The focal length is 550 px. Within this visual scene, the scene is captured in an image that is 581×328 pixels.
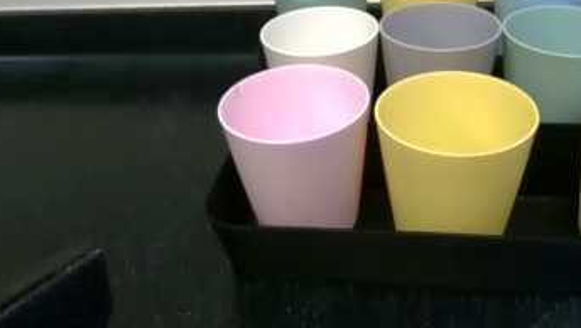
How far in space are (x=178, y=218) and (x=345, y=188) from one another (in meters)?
0.127

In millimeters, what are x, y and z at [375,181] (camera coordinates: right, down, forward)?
(54, 11, 339)

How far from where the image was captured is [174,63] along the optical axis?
1.798 feet

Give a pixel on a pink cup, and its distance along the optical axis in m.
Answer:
(298,144), 0.250 m

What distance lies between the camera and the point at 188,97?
48.8 cm

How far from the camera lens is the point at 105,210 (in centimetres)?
37.4

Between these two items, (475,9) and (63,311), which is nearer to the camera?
(63,311)

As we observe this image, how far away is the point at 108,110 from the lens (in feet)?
1.589

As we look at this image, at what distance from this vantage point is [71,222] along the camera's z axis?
0.368 m

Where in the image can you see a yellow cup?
[456,149]

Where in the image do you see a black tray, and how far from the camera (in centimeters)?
(490,257), 25.9 centimeters

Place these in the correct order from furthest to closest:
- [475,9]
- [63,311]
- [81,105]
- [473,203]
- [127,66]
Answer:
[127,66] > [81,105] > [475,9] > [473,203] > [63,311]

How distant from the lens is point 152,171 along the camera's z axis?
0.402 metres

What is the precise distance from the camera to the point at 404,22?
1.200 feet

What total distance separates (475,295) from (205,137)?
237 millimetres

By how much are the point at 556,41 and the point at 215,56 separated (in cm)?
32.3

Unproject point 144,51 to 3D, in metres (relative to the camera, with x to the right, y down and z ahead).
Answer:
(-0.148, -0.116, 0.568)

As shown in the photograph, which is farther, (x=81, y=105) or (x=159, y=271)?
(x=81, y=105)

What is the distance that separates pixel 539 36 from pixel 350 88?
0.154 m

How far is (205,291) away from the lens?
30.6cm
